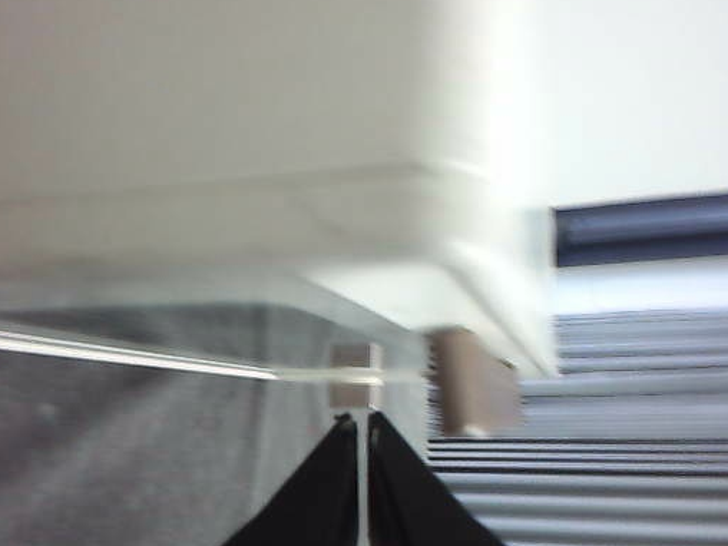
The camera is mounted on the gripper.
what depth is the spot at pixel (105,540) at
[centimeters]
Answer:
31.1
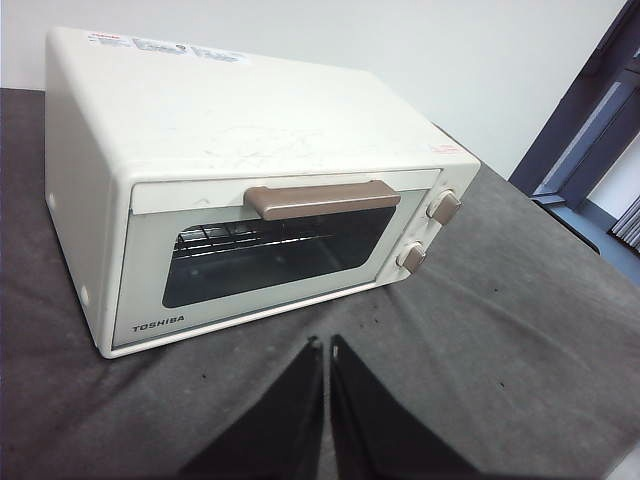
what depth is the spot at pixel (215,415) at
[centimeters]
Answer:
38.5
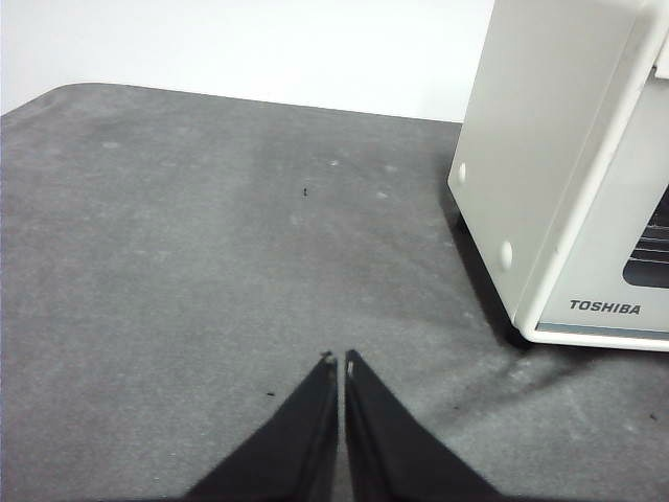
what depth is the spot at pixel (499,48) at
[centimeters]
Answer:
34.0
